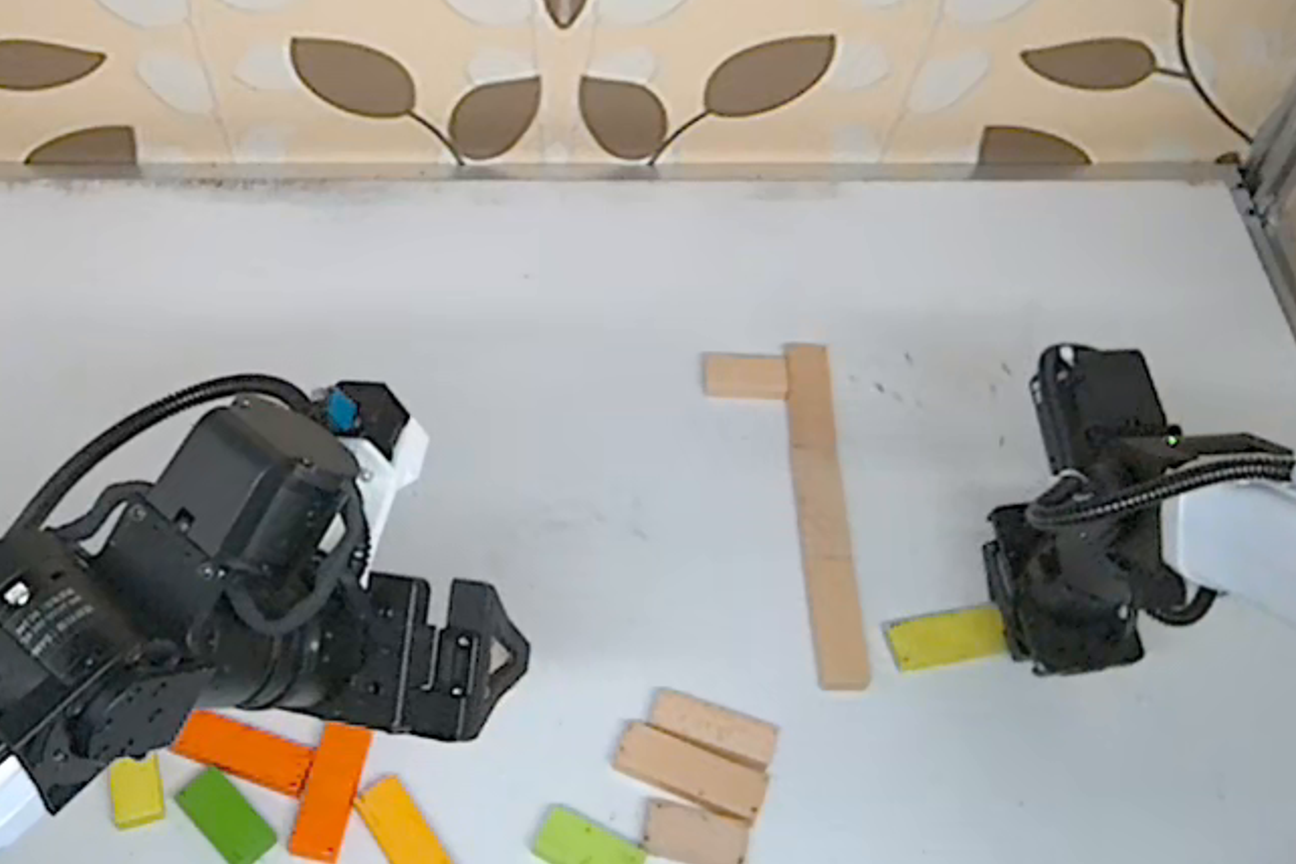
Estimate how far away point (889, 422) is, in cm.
107.7
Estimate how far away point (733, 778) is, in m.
0.900
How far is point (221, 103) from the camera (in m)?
1.214
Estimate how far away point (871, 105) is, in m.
1.205
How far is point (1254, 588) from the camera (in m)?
0.640
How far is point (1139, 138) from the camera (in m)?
1.237
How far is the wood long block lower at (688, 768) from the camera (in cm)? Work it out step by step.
True span ≈ 9.2 cm
Edges: (616, 743), (761, 793)
Span in pixels = √((761 − 616)² + (793 − 743)²) = 153 px
Focal length ≈ 1490 px
Distance from the camera = focal length × true span ÷ span in pixels = 1490 × 9.2 ÷ 153 = 89.6 cm
